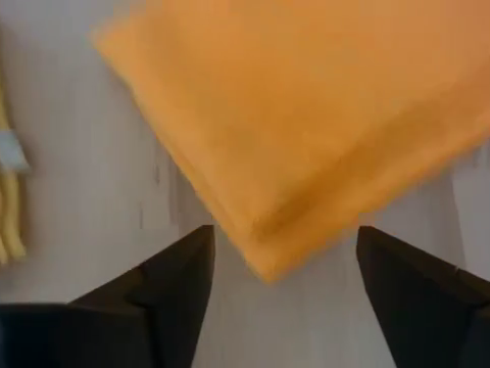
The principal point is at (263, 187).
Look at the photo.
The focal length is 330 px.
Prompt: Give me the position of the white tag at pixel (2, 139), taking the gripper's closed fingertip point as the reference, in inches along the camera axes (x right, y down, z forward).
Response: -5.5, -1.7, 2.1

